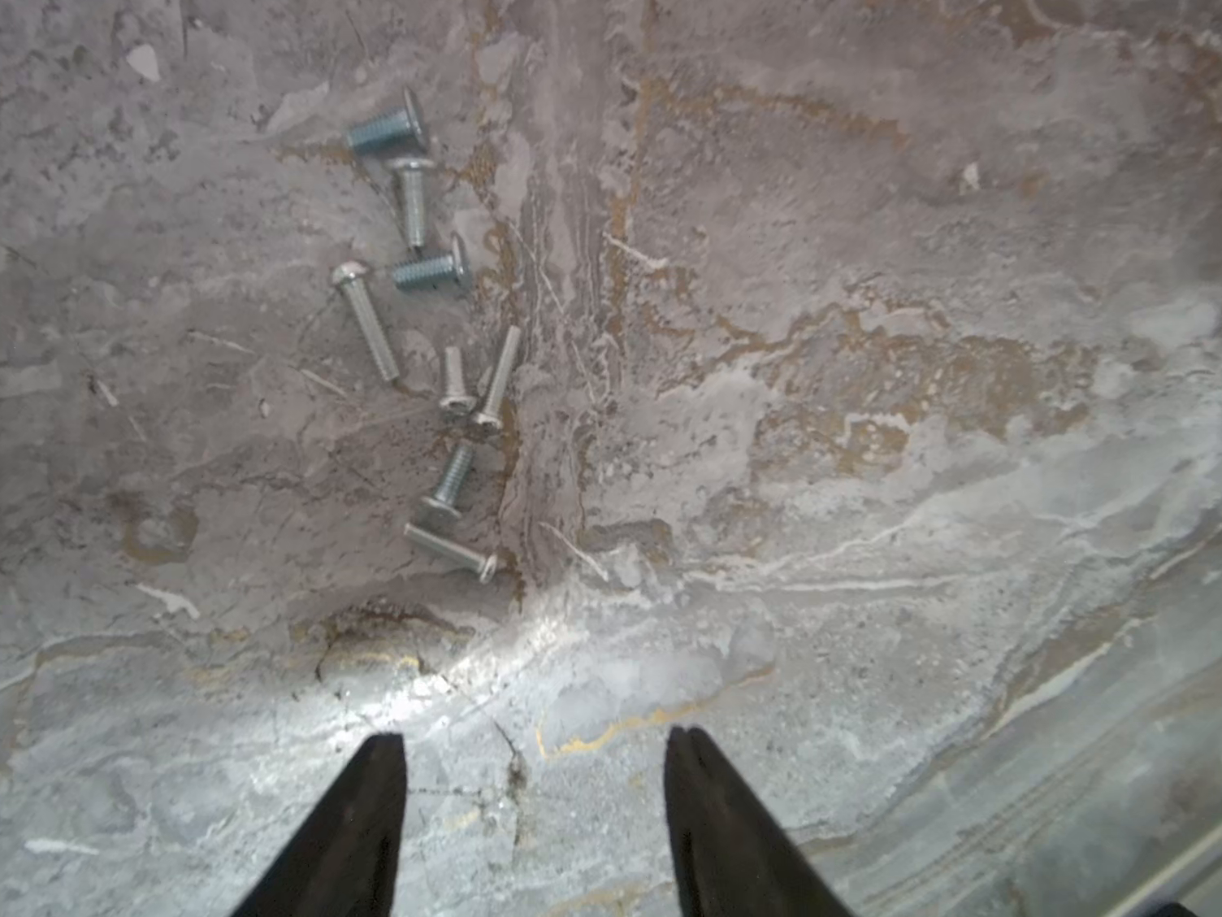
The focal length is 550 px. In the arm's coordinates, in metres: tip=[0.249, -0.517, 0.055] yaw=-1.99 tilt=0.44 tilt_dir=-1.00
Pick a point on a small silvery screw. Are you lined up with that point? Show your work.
Small silvery screw: pixel (486, 417)
Spot straight below the gripper: (498, 652)
Gap right in the image ≈ -0.004 m
Gap up in the image ≈ 0.052 m
Image right, in the arm's axes = (cos(yaw), sin(yaw)) = (cos(-1.99), sin(-1.99)) = (-0.407, -0.913)
Image up, in the arm's axes = (-sin(yaw), cos(yaw)) = (0.913, -0.407)
Move = gap right × image right + gap up × image up = -0.004 × (-0.407, -0.913) + 0.052 × (0.913, -0.407) = (0.049, -0.018) m
Target = tip + move = (0.249, -0.517) + (0.049, -0.018) = (0.298, -0.535) m
Length of the move = √(0.049² + (-0.018)²) = 0.052 m
Lined up (within 0.02 m)? 0.052 ≥ 0.02, so no
